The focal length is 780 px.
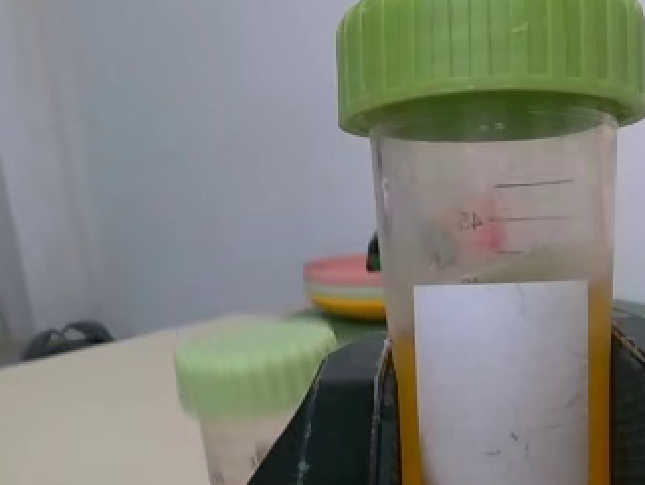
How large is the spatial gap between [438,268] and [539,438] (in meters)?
0.020

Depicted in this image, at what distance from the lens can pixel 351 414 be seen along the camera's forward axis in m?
0.073

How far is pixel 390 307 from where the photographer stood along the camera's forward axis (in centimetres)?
8.5

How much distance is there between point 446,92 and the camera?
0.072m

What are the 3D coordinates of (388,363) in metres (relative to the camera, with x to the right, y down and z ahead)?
(0.007, 0.013, 0.084)

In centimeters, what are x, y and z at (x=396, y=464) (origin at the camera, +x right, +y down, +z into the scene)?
(0.7, 2.2, 7.5)

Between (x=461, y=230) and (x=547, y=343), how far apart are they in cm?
1.4

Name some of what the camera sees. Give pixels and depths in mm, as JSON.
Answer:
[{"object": "yellow tube", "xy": [501, 420], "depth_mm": 76}]

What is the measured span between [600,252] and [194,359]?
0.099 meters

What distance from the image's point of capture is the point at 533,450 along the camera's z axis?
0.250 feet

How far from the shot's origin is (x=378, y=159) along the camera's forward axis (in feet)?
0.273

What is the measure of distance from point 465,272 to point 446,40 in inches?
0.87

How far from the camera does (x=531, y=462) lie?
0.250ft

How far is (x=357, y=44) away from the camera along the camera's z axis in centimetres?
7.9

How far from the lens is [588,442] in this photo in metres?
0.078
